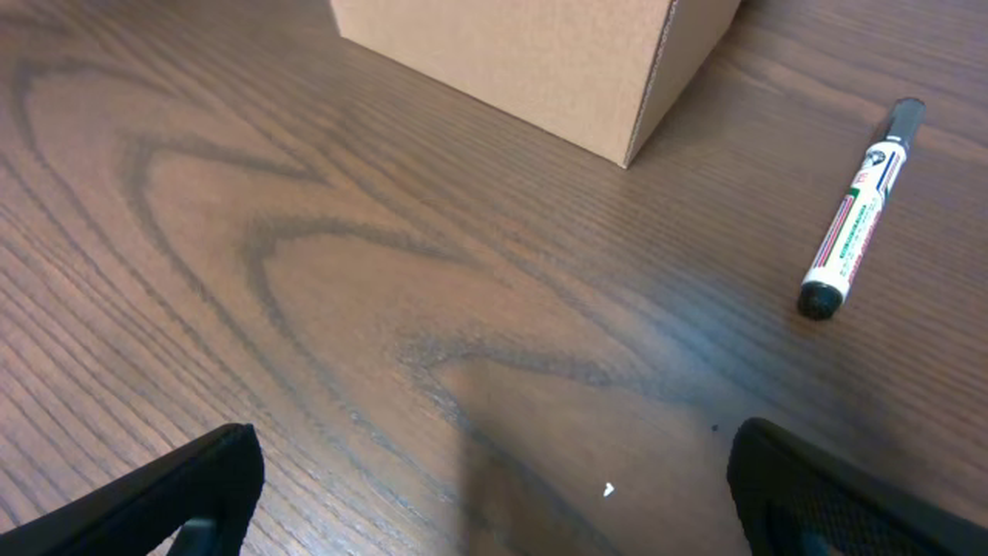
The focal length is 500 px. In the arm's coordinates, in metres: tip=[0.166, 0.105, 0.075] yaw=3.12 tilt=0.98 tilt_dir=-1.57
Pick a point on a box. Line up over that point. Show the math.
Box: at (581, 64)
Going straight down, the gripper lands at: (498, 513)
Gap right in the picture ≈ 0.035 m
Gap up in the picture ≈ 0.165 m
Picture right, in the arm's axes = (cos(yaw), sin(yaw)) = (cos(3.12), sin(3.12)) = (-1.000, 0.022)
Picture up, in the arm's axes = (-sin(yaw), cos(yaw)) = (-0.022, -1.000)
Move = gap right × picture right + gap up × picture up = 0.035 × (-1.000, 0.022) + 0.165 × (-0.022, -1.000) = (-0.039, -0.164) m
Target = tip + move = (0.166, 0.105) + (-0.039, -0.164) = (0.127, -0.059) m
Distance to move = √((-0.039)² + (-0.164)²) = 0.169 m
Lined up to begin with (within 0.02 m)? 0.169 ≥ 0.02, so no
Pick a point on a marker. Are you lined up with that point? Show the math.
Marker: at (828, 278)
Going straight down, the gripper lands at: (498, 513)
Gap right in the picture ≈ 0.128 m
Gap up in the picture ≈ 0.081 m
Picture right, in the arm's axes = (cos(yaw), sin(yaw)) = (cos(3.12), sin(3.12)) = (-1.000, 0.022)
Picture up, in the arm's axes = (-sin(yaw), cos(yaw)) = (-0.022, -1.000)
Move = gap right × picture right + gap up × picture up = 0.128 × (-1.000, 0.022) + 0.081 × (-0.022, -1.000) = (-0.130, -0.078) m
Target = tip + move = (0.166, 0.105) + (-0.130, -0.078) = (0.036, 0.027) m
Distance to move = √((-0.130)² + (-0.078)²) = 0.152 m
Lined up (within 0.02 m)? 0.152 ≥ 0.02, so no
